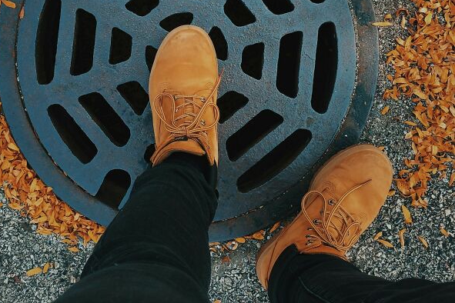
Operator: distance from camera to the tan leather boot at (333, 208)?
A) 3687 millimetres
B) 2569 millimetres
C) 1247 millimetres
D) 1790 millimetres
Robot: C)
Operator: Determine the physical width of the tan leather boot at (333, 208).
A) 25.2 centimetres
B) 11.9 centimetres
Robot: B)
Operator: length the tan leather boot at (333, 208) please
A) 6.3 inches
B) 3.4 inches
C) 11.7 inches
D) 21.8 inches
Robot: C)
